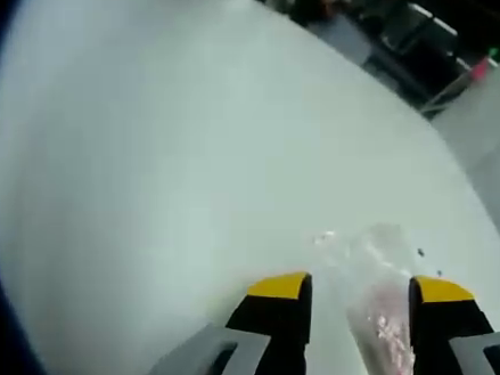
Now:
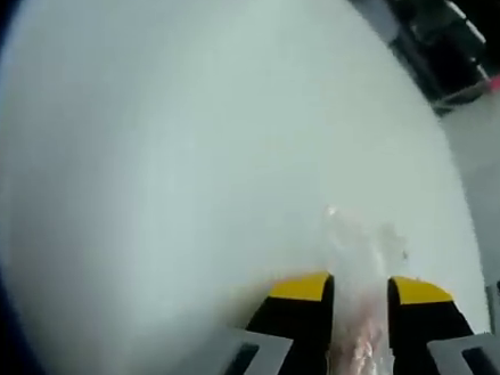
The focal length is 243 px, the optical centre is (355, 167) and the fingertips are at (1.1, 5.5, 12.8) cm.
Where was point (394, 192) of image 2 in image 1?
[398, 199]
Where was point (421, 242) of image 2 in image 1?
[437, 239]
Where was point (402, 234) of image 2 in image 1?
[413, 233]
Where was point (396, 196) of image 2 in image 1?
[401, 203]
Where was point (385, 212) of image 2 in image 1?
[391, 216]
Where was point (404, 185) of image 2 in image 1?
[407, 191]
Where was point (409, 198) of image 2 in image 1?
[414, 202]
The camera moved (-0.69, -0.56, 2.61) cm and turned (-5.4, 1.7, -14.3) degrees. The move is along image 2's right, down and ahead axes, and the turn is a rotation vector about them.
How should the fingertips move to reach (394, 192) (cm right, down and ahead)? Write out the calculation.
Match in image 1: (398, 199)
Lens distortion: small
Without the rotation = (398, 199) rotated by (5.4, -1.7, 14.3) degrees = (384, 185)
Parallax in x = 384 − 394 = -10 px
Pixels from centre = 384 − 355 = 29 px
Depth = (focal length × move right − pixels from centre × move ahead) / parallax = (243 × (-0.69) − 29 × 2.61) / (-10) = (-167.67 − 75.69) / (-10) = -243.36 / (-10) = 24.3 cm
Right of the camera = (x − centre x) × depth / focal length = (394 − 355) × 24.3 / 243 = 3.9 cm
Down from the camera = (y − centre y) × depth / focal length = (192 − 167) × 24.3 / 243 = 2.5 cm
Offset = (right, down, depth) − fingertips = (3.9, 2.5, 24.3) − (1.1, 5.5, 12.8) = (2.8, -3.0, 11.5) cm
Between the fingers? no
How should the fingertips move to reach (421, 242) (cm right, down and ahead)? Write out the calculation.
Match in image 1: (437, 239)
Lens distortion: too large to triangulate
Estimated depth ≈ 26.8 cm
Right of the camera ≈ 7.8 cm
Down from the camera ≈ 8.8 cm
Offset = (right, down, depth) − fingertips = (7.8, 8.8, 26.8) − (1.1, 5.5, 12.8) = (6.7, 3.3, 14.0) cm
Between the fingers? no
